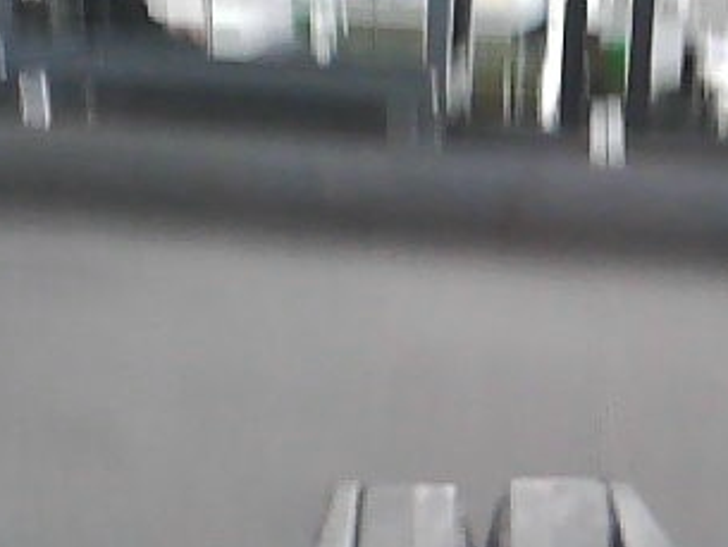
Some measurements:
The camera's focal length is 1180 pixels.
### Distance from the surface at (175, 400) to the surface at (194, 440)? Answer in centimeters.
I get 5.5 centimeters.

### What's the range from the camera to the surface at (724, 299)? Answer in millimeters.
Somewhere near 840 millimeters.

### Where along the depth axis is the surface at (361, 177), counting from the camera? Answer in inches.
It's about 38.0 inches away.

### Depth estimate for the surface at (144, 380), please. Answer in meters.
The surface at (144, 380) sits about 0.664 meters away.

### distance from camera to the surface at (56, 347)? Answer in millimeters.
Looks like 713 millimeters.

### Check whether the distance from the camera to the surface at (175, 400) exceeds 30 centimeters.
yes

